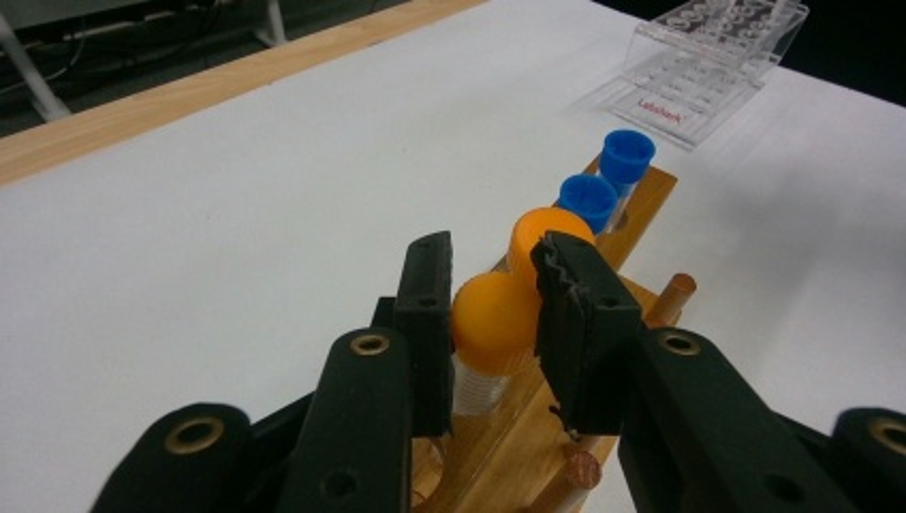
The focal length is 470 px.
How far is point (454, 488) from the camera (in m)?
0.112
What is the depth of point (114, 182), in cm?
30.4
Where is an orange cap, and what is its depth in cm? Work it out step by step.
Position in the image: (494, 311)
Endpoints: (495, 272), (495, 375)
Span in the image = 375 - 272 = 103 px
Physical span: about 2.1 cm
Depth = focal length * physical span / span in the image = 470 * 2.1 / 103 = 9.6 cm
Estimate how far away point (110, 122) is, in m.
0.379
